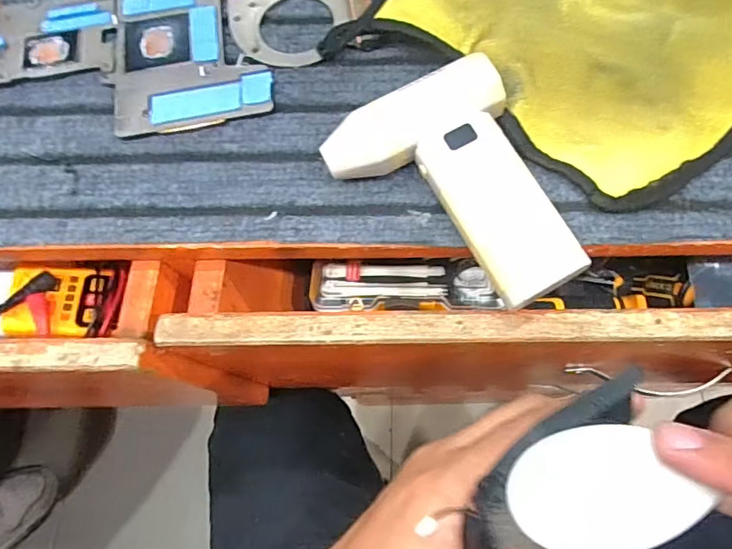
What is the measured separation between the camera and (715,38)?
281 mm

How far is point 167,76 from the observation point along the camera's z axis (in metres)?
0.343

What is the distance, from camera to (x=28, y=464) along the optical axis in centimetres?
106.1

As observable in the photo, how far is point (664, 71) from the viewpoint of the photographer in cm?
28.4

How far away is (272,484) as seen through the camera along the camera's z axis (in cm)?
47.8

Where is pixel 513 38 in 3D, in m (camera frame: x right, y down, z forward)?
(0.090, -0.143, 0.296)

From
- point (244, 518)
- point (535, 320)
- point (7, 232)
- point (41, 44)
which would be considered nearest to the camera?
point (535, 320)

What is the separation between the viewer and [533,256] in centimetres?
24.9

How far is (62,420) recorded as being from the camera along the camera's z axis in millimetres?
1081

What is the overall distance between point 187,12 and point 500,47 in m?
0.210

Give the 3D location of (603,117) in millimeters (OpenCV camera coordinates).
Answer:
(144, -95, 287)

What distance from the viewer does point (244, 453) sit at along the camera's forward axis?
503mm

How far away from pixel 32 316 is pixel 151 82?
185mm

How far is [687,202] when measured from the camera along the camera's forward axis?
26.5cm

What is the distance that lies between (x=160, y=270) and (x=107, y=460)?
0.889 m

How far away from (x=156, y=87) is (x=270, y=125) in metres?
0.077

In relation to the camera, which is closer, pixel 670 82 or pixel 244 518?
pixel 670 82

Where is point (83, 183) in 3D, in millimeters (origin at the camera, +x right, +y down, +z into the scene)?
(-163, -55, 330)

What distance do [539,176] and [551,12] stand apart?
0.370ft

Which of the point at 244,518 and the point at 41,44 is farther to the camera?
the point at 244,518

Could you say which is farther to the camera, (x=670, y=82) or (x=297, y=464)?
(x=297, y=464)

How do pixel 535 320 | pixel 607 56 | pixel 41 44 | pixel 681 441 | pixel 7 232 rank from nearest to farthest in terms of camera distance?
pixel 681 441
pixel 535 320
pixel 607 56
pixel 7 232
pixel 41 44

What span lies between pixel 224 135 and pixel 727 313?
30.8 cm
